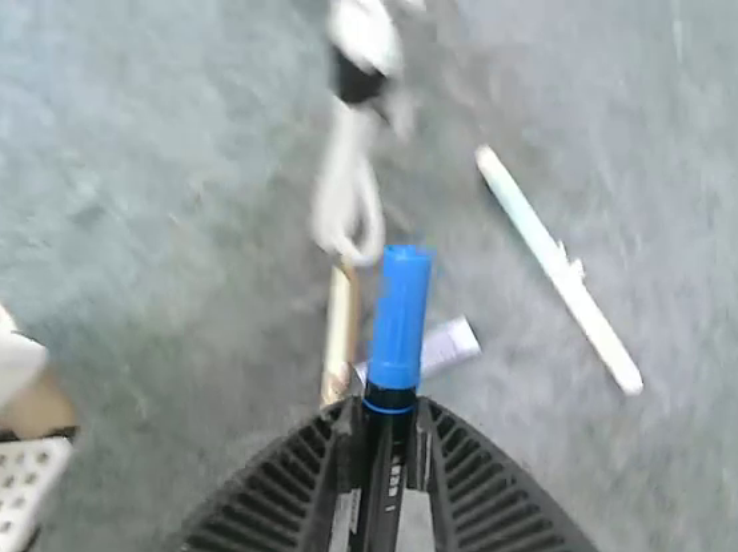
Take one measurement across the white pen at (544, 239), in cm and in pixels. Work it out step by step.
Actual span: about 15.8 cm
Edge pixels: (484, 146), (642, 389)
Apparent span = sqrt((642 - 484)^2 + (389 - 146)^2) = 290 px
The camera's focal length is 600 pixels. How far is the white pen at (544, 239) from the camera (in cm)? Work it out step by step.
Distance from the camera = focal length * actual span / apparent span = 600 * 15.8 / 290 = 32.7 cm
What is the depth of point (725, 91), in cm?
36.6
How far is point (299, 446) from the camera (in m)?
0.115
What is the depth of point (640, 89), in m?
0.358
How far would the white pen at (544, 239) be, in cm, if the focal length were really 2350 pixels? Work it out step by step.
Distance from the camera = focal length * actual span / apparent span = 2350 * 15.8 / 290 = 128.0 cm
